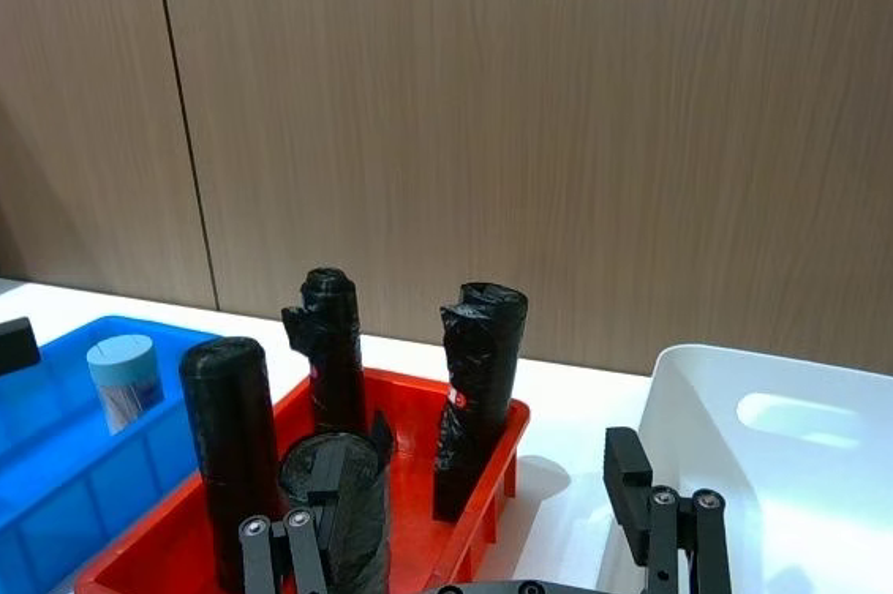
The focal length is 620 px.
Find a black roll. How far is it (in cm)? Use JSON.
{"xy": [486, 323], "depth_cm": 39.6}
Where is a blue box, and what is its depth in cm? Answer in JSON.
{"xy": [52, 487], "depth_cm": 37.4}
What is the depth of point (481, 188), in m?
0.604
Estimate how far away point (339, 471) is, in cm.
14.8
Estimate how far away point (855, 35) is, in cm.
46.7
